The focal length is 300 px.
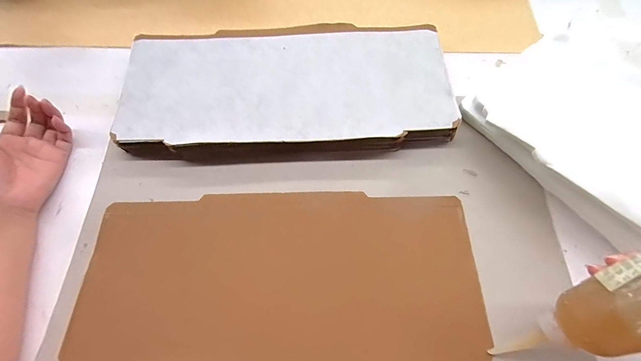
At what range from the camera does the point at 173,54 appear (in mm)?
426

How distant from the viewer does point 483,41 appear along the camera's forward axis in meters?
0.468

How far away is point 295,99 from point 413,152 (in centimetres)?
16.7

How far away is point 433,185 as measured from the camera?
0.377m

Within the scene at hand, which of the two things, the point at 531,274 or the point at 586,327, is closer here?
the point at 586,327

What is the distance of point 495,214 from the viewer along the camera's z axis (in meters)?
0.362

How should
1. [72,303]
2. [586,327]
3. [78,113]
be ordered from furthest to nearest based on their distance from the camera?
[78,113], [72,303], [586,327]

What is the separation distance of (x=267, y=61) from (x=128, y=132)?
202 millimetres

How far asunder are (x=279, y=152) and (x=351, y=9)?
0.957 feet

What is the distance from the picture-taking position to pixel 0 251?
0.312m

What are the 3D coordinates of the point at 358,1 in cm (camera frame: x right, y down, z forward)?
(6.3, -29.8, 50.6)

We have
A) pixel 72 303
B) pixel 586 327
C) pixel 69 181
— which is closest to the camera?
pixel 586 327

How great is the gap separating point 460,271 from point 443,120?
0.589ft

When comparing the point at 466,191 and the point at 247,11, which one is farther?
the point at 247,11

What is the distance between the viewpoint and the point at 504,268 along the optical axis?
1.106 feet

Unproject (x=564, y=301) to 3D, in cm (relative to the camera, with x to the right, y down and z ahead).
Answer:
(20.4, 10.1, 25.5)

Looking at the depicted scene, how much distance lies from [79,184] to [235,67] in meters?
0.248

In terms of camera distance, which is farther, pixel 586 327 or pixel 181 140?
pixel 181 140

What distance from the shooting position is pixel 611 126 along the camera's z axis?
0.364 metres

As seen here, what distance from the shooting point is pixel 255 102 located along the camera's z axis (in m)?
0.395

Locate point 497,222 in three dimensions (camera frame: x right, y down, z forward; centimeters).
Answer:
(20.8, 4.9, 35.8)

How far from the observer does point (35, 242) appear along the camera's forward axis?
34.1 cm

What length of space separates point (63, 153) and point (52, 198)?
6.5 cm
